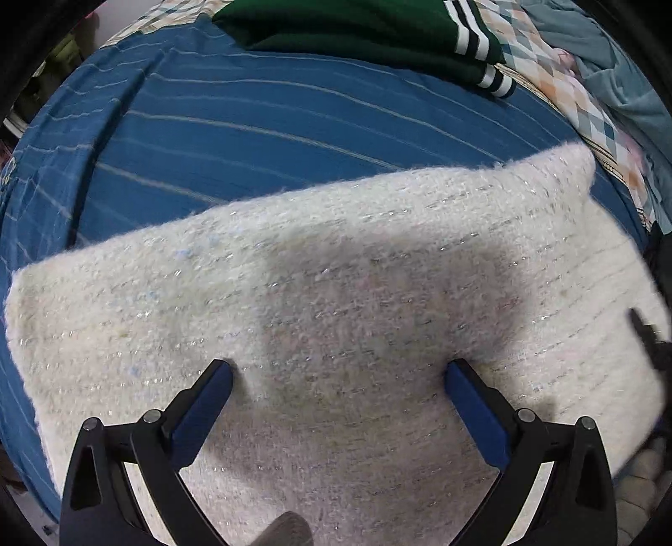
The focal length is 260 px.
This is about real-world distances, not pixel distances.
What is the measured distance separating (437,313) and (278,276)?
3.05 inches

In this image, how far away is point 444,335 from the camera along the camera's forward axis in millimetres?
117

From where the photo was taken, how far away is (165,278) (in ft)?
0.395

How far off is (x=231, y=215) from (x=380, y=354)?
0.337 feet

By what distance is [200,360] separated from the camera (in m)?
0.116

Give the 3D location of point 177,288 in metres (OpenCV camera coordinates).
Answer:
(-0.086, 0.002, 0.120)

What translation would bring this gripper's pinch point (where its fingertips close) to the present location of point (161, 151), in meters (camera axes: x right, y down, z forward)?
(-0.126, -0.130, 0.004)

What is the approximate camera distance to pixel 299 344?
117 millimetres

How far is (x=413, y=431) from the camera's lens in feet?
0.365

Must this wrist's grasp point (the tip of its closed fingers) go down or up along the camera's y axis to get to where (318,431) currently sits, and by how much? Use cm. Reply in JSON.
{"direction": "down", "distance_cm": 3.7}

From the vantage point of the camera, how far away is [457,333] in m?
0.116

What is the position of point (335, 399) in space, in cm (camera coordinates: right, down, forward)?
(-0.1, 5.4, 11.4)

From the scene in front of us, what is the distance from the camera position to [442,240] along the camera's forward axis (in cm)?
11.8

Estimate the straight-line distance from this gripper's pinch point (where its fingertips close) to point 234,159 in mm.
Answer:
127

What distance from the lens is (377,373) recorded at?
115 mm

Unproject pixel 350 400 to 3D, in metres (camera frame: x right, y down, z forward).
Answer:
(0.006, 0.055, 0.114)

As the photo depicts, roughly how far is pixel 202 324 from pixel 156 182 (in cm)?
10.1

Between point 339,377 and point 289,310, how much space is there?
0.039 meters

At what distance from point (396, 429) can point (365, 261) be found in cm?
8.4

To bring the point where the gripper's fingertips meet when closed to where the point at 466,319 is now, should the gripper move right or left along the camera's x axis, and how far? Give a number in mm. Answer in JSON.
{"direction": "right", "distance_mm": 64}

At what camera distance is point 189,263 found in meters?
0.121

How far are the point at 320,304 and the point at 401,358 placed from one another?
4.6cm
